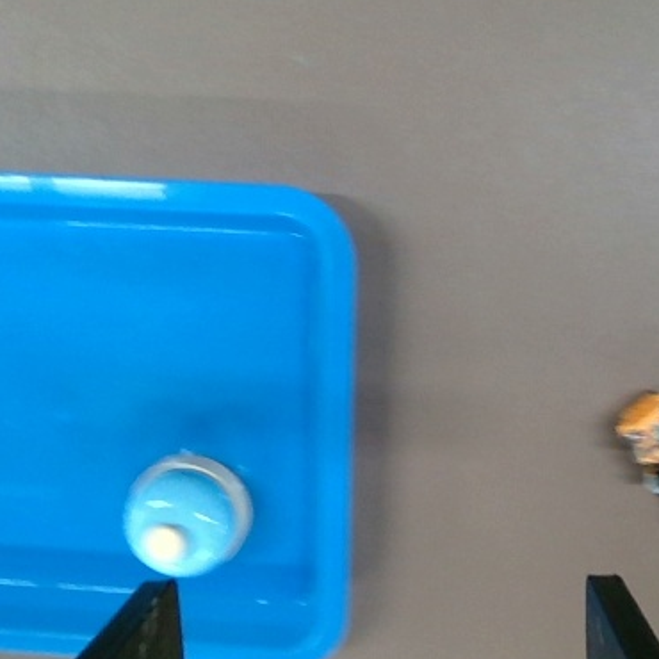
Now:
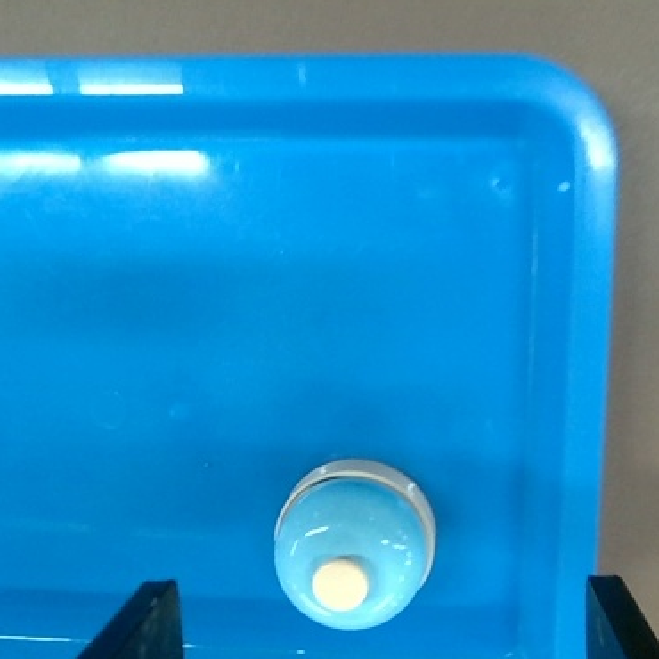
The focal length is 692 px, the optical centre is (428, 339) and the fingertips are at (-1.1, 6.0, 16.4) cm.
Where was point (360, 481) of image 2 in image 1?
[188, 471]
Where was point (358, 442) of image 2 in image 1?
[192, 441]
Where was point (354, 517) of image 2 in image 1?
[178, 497]
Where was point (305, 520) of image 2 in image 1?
[146, 497]
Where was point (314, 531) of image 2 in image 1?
[150, 505]
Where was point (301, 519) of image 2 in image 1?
[143, 495]
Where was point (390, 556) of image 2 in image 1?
[202, 525]
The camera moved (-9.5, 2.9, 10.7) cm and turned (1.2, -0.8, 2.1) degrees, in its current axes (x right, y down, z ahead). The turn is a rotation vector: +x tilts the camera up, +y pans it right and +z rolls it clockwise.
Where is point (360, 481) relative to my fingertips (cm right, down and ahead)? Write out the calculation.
Same point in image 1: (188, 471)
Lens distortion: small
With the camera's turn undone = (188, 471) rotated by (-1.2, 0.8, -2.1) degrees = (203, 494)
Disparity in x = 203 − 360 = -157 px
Pixels from centre = 203 − 428 = -225 px
Depth = (focal length × move right − pixels from centre × move ahead) ÷ disparity = (692 × (-9.5) − (-225) × 10.7) ÷ (-157) = (-6574 − (-2407.5)) ÷ (-157) = -4166.5 ÷ (-157) = 26.5 cm
Right of the camera = (x − centre x) × depth ÷ focal length = (360 − 428) × 26.5 ÷ 692 = -2.6 cm
Down from the camera = (y − centre y) × depth ÷ focal length = (481 − 339) × 26.5 ÷ 692 = 5.4 cm
From the fingertips = (right, down, depth) − fingertips = (-2.6, 5.4, 26.5) − (-1.1, 6.0, 16.4) = (-1.5, -0.6, 10.1) cm
Between the fingers? no
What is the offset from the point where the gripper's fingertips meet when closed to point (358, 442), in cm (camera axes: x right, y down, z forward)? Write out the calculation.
Same point in image 1: (192, 441)
Lens distortion: small
With the camera's turn undone = (192, 441) rotated by (-1.2, 0.8, -2.1) degrees = (206, 464)
Disparity in x = 206 − 358 = -152 px
Pixels from centre = 206 − 428 = -222 px
Depth = (focal length × move right − pixels from centre × move ahead) ÷ disparity = (692 × (-9.5) − (-222) × 10.7) ÷ (-152) = (-6574 − (-2375.4)) ÷ (-152) = -4198.6 ÷ (-152) = 27.6 cm
Right of the camera = (x − centre x) × depth ÷ focal length = (358 − 428) × 27.6 ÷ 692 = -2.8 cm
Down from the camera = (y − centre y) × depth ÷ focal length = (442 − 339) × 27.6 ÷ 692 = 4.1 cm
From the fingertips = (right, down, depth) − fingertips = (-2.8, 4.1, 27.6) − (-1.1, 6.0, 16.4) = (-1.7, -1.9, 11.2) cm
Between the fingers? no
